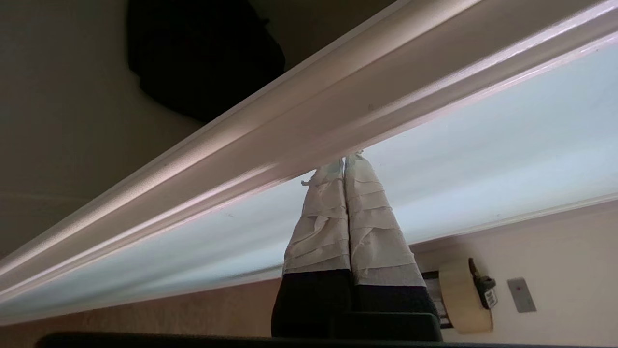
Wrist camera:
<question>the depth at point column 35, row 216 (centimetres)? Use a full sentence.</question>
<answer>In this image, the depth of point column 35, row 216 is roughly 32 centimetres.</answer>
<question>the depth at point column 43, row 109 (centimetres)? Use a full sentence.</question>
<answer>In this image, the depth of point column 43, row 109 is roughly 36 centimetres.</answer>
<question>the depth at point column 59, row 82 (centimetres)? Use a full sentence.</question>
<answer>In this image, the depth of point column 59, row 82 is roughly 38 centimetres.</answer>
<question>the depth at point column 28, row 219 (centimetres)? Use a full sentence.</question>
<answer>In this image, the depth of point column 28, row 219 is roughly 32 centimetres.</answer>
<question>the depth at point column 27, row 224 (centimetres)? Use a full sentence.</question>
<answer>In this image, the depth of point column 27, row 224 is roughly 32 centimetres.</answer>
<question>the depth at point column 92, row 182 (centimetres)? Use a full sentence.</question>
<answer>In this image, the depth of point column 92, row 182 is roughly 39 centimetres.</answer>
